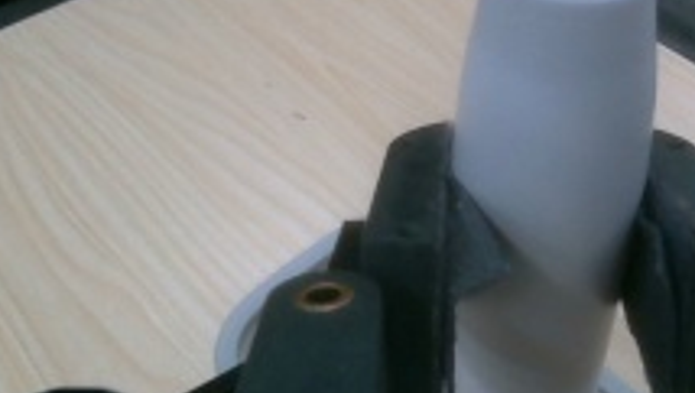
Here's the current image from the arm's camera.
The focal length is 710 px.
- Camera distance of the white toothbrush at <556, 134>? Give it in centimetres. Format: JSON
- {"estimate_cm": 7.7}
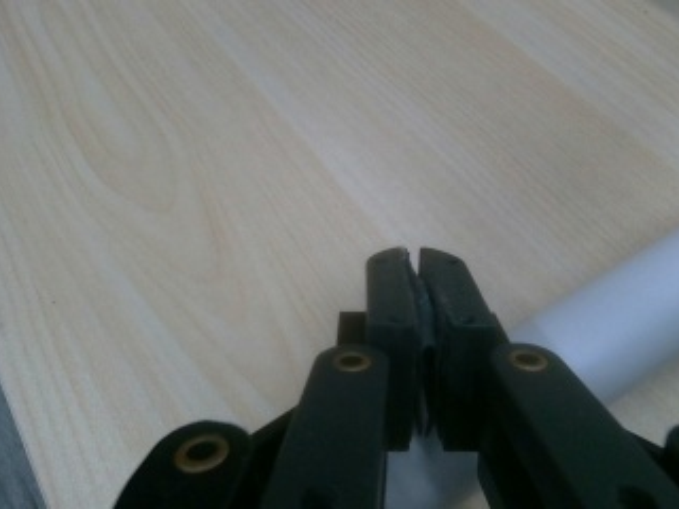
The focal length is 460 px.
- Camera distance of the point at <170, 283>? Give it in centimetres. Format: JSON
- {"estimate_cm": 13.7}
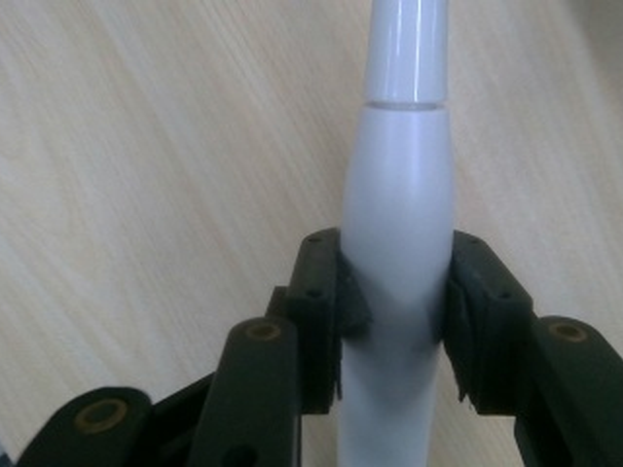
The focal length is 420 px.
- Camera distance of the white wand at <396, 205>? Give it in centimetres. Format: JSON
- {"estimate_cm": 7.9}
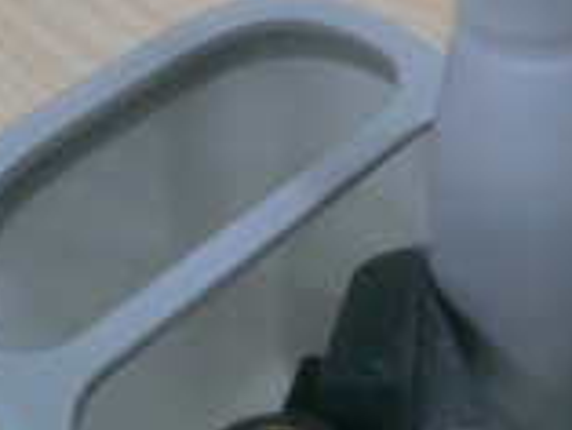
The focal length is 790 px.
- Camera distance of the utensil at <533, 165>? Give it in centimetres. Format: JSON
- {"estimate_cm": 7.4}
